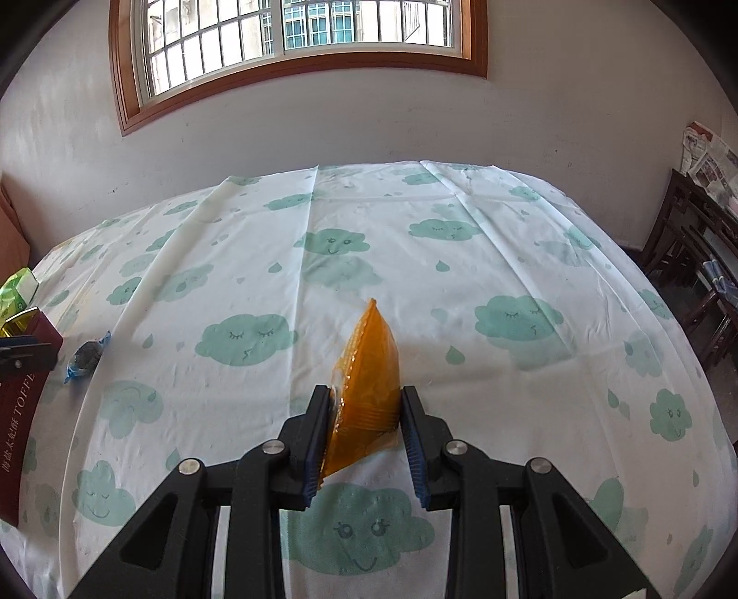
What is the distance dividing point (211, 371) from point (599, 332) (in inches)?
10.84

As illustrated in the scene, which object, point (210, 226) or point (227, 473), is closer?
point (227, 473)

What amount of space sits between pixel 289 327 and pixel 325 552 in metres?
0.13

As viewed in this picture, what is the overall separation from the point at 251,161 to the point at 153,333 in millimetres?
1022

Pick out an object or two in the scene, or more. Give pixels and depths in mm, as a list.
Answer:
- orange snack packet (366, 389): 87 mm

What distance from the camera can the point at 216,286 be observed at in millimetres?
213

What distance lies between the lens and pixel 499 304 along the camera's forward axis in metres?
0.18

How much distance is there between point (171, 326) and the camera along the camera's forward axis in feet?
0.60

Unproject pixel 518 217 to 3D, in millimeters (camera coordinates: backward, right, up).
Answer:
(-280, 181, 118)

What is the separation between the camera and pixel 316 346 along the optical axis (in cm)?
16.7

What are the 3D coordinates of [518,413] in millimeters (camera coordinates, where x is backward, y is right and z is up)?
(-129, 83, -50)

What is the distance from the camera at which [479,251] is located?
230 millimetres

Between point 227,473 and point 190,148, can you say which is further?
point 190,148

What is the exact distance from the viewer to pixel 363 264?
22.1 cm

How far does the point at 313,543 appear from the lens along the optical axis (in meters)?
0.09

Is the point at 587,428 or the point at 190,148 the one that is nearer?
the point at 587,428

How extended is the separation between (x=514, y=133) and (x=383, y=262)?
3.676 ft

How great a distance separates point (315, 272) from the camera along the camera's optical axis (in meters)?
0.22
